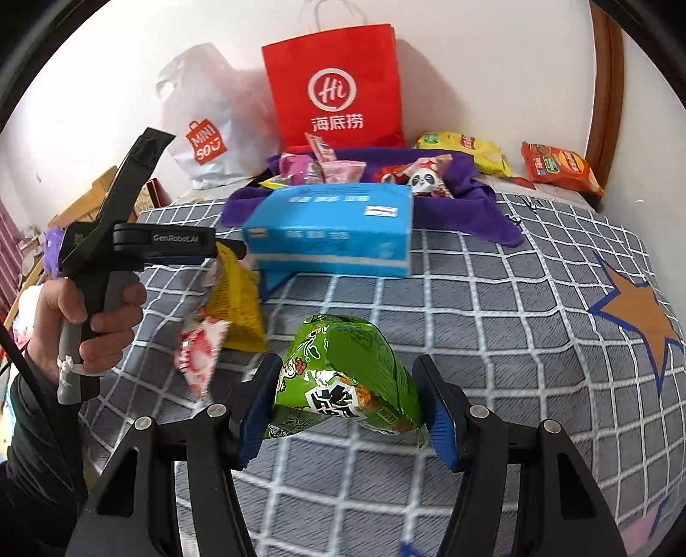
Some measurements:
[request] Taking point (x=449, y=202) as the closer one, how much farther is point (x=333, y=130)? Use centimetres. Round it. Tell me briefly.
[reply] About 16 cm.
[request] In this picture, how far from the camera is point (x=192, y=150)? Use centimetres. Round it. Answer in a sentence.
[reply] The depth is 44 cm.
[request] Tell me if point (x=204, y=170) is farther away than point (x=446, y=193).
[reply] yes
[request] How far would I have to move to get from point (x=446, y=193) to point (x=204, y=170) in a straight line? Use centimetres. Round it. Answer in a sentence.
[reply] It's about 49 cm.
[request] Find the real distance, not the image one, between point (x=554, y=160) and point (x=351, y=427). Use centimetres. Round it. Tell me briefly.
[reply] About 58 cm, straight-line.
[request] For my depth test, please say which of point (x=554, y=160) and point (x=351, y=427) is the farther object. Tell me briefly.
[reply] Point (x=554, y=160), by depth.
